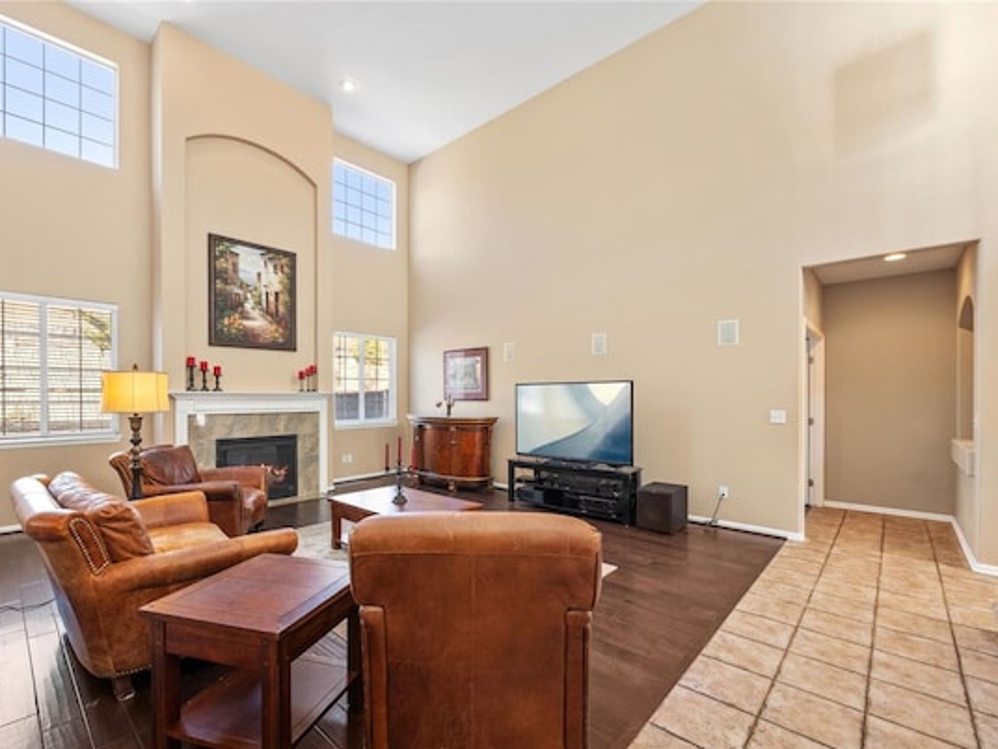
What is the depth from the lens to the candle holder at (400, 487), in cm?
370.3
